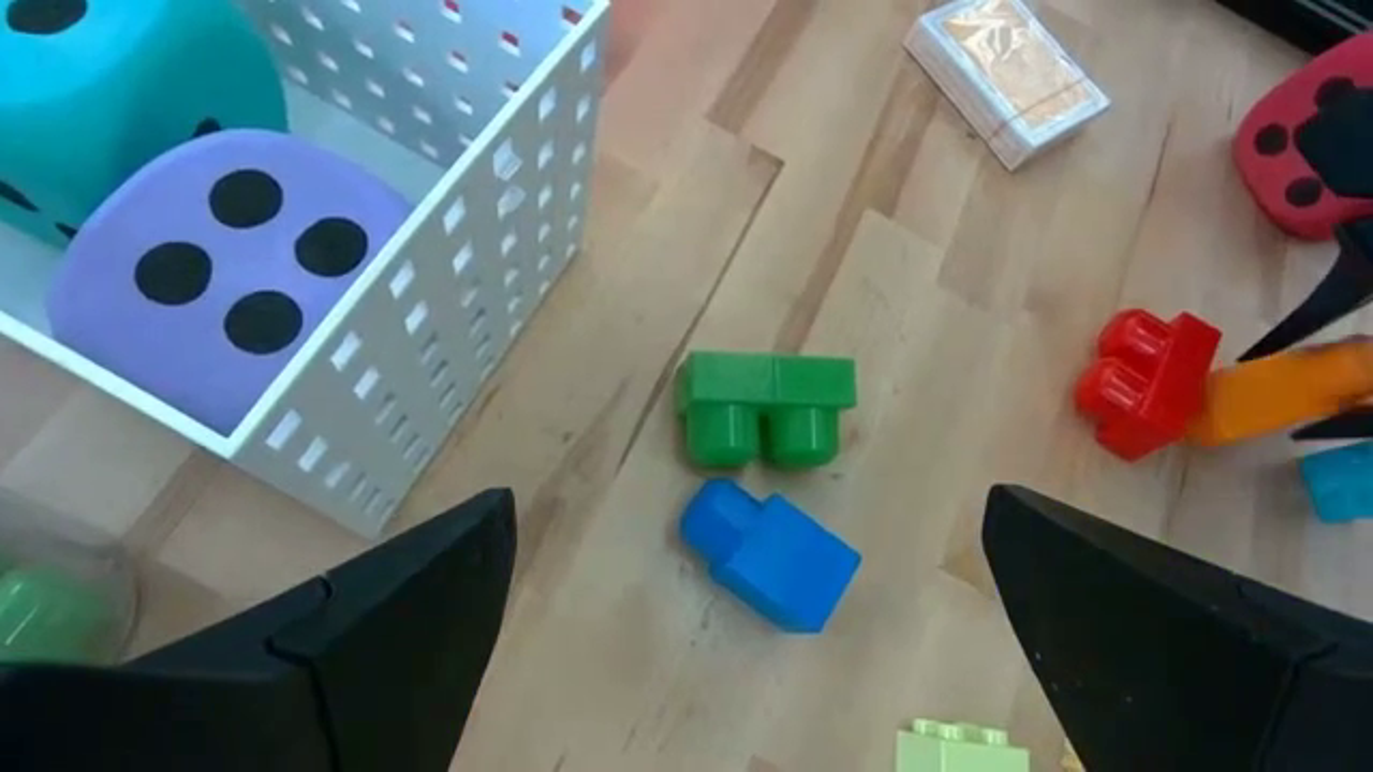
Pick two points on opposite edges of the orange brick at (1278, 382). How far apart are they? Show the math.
Actual span: about 3.0 cm
Endpoints: (1271, 357), (1290, 426)
Span in pixels = sqrt((1290 - 1271)^2 + (426 - 357)^2) = 72 px
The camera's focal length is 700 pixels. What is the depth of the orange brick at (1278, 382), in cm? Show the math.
Distance = focal length * actual span / span in pixels = 700 * 3.0 / 72 = 29.2 cm
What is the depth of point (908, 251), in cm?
32.4
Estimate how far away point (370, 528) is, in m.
0.226
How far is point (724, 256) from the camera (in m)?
0.303
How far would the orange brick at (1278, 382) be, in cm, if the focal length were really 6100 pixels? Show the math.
Distance = focal length * actual span / span in pixels = 6100 * 3.0 / 72 = 254.2 cm
